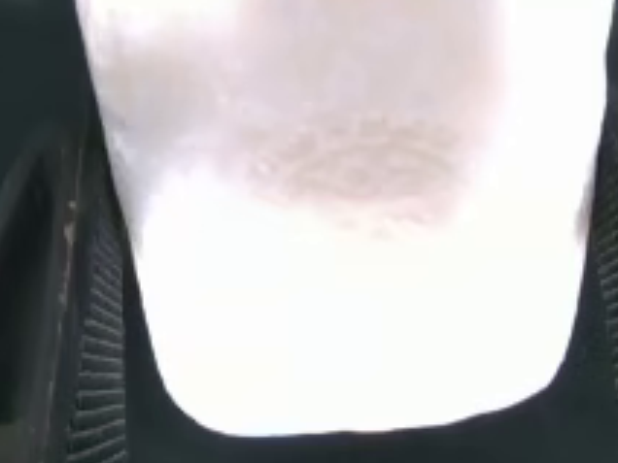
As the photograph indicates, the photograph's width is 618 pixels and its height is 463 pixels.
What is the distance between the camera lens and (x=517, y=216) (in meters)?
0.108

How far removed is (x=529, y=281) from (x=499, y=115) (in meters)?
0.023

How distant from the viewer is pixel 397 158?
0.102 meters

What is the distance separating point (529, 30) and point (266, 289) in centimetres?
4.2

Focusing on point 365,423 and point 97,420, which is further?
point 365,423

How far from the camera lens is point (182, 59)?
3.76 inches

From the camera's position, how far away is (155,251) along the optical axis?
10.9cm

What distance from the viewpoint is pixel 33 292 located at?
9.1 centimetres

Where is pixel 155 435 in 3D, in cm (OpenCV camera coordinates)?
(-4.3, 5.7, 26.7)

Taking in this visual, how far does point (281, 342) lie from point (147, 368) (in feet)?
0.470

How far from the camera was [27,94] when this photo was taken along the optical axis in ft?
0.676

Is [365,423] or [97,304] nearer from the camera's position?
[97,304]

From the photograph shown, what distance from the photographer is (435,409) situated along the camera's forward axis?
0.125 meters

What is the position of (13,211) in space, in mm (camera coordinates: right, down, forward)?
(-30, -2, 94)

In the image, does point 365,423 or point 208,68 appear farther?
point 365,423

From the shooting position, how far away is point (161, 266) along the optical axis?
0.362 ft

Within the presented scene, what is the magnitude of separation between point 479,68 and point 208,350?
0.048 meters

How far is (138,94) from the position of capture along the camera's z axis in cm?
9.9

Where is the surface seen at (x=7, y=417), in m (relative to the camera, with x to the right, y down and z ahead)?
(-0.026, 0.016, 0.080)

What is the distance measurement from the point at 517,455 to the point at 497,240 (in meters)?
0.232
